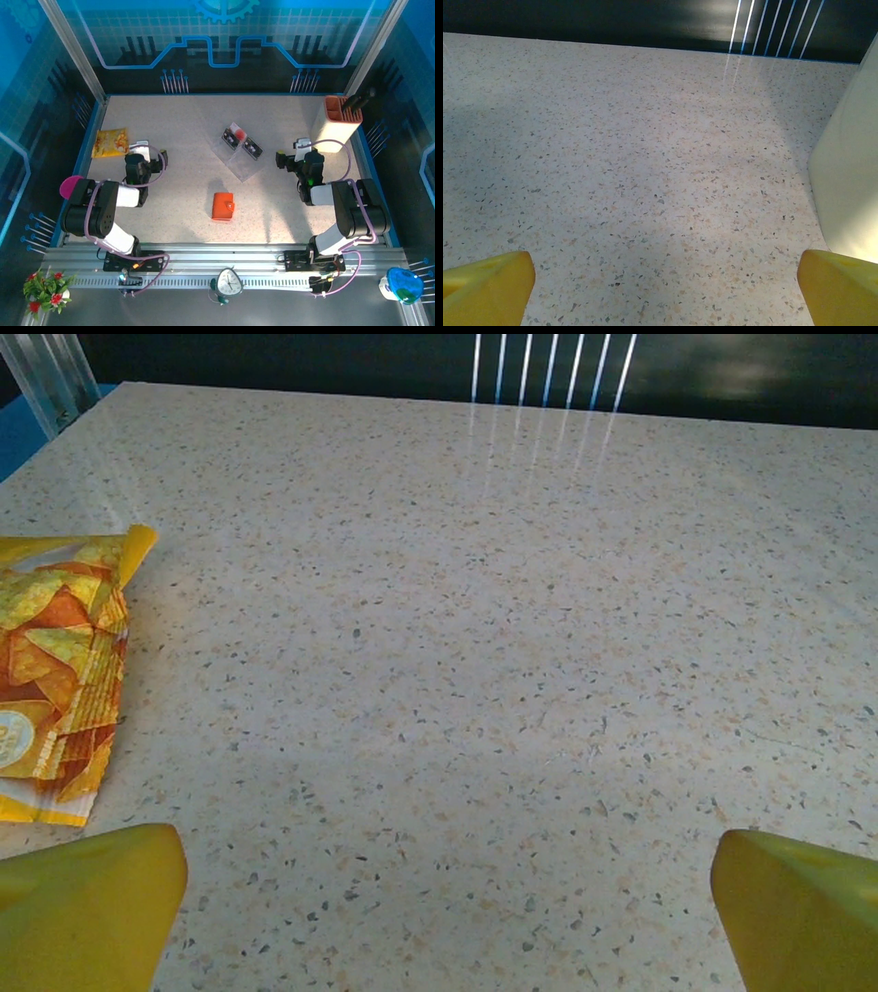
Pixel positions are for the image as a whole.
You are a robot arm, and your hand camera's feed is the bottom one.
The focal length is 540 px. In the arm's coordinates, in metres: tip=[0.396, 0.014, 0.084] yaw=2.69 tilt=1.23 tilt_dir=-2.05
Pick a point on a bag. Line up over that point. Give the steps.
Bag: pixel (62, 677)
Where the gripper would land: (431, 970)
Offset right in the picture ≈ -0.133 m
Offset up in the picture ≈ 0.084 m
Picture right, in the arm's axes = (cos(yaw), sin(yaw)) = (cos(2.69), sin(2.69)) = (-0.900, 0.436)
Picture up, in the arm's axes = (-sin(yaw), cos(yaw)) = (-0.436, -0.900)
Move = offset right × picture right + offset up × picture up = -0.133 × (-0.900, 0.436) + 0.084 × (-0.436, -0.900) = (0.083, -0.134) m
Target = tip + move = (0.396, 0.014) + (0.083, -0.134) = (0.479, -0.120) m
Distance to move = √(0.083² + (-0.134)²) = 0.158 m
Lined up before moving (within 0.02 m)? 0.158 ≥ 0.02, so no
